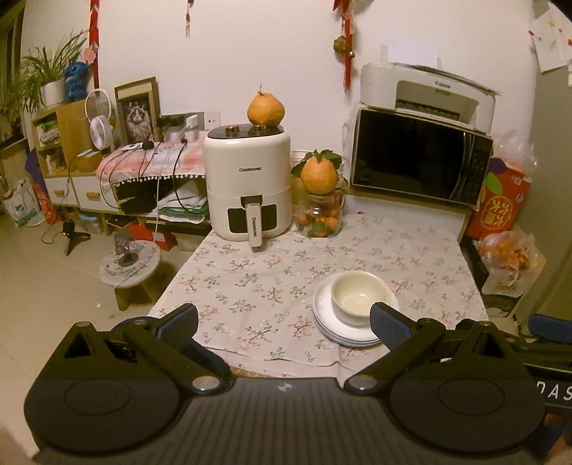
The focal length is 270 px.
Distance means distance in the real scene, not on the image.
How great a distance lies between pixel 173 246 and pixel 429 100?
1249mm

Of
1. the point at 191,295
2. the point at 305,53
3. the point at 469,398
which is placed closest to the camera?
the point at 469,398

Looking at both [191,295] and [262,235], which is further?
[262,235]

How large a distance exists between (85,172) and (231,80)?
0.879 meters

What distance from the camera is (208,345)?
1.518 feet

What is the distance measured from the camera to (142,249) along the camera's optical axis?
0.953 meters

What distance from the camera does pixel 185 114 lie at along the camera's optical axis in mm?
1099

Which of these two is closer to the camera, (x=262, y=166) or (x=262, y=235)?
(x=262, y=166)

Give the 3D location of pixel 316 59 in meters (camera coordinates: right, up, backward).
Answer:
(0.131, 0.731, -0.872)

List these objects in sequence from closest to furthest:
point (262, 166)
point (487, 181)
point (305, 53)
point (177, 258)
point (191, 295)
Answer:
point (191, 295), point (262, 166), point (487, 181), point (305, 53), point (177, 258)

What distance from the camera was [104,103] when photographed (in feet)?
3.558

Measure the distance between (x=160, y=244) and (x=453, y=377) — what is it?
1327 mm

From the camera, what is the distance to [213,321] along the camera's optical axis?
51.3cm

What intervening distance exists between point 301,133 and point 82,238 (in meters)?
1.416

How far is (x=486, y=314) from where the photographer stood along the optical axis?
50.6 centimetres

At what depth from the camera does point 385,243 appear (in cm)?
75.5

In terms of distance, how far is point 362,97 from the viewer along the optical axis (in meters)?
0.714

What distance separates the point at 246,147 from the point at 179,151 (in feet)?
1.868

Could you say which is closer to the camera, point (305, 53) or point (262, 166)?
point (262, 166)

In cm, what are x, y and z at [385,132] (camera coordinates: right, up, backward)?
(29.7, 32.0, -68.7)

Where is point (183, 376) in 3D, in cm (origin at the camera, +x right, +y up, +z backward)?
(-2.7, -3.5, -6.0)

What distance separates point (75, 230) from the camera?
133.8 centimetres

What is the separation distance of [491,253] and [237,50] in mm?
1333
